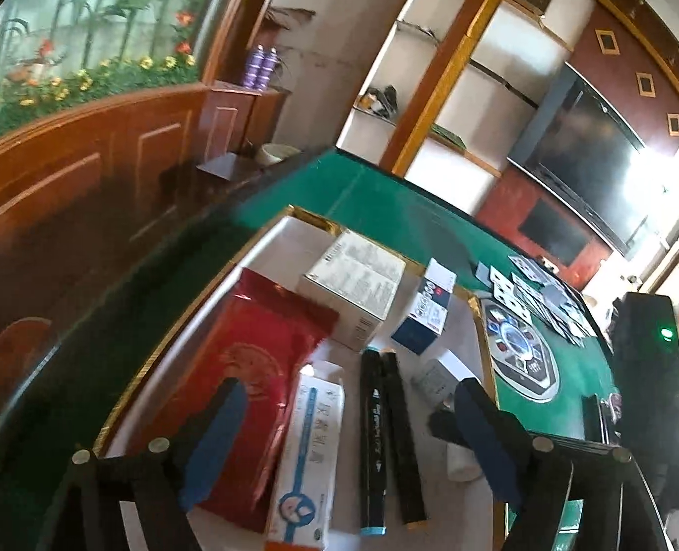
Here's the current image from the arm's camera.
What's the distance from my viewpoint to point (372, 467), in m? ~0.159 metres
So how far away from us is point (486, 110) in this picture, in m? ~1.333 metres
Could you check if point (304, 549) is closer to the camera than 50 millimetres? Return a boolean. false
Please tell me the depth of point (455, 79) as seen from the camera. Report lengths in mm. ~1235 millimetres
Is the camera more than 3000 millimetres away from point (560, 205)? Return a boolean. false
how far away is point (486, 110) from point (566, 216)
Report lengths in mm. ~822 millimetres
